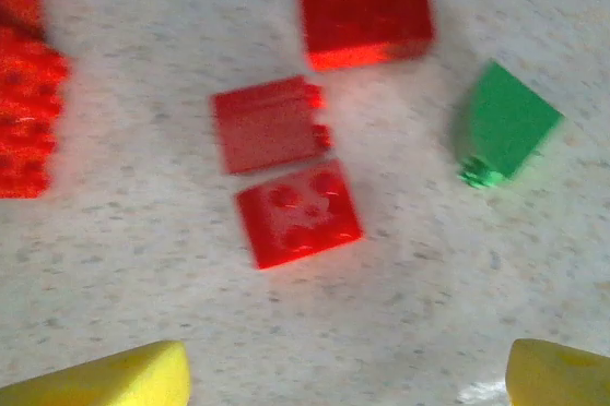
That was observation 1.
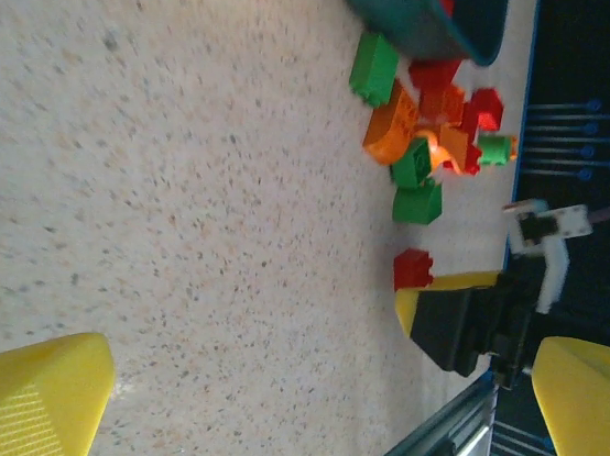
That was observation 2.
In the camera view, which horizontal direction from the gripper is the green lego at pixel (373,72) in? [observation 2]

Right.

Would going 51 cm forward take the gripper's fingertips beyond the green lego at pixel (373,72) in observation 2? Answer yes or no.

Yes.

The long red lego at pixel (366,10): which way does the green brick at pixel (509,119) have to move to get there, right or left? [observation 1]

Left.

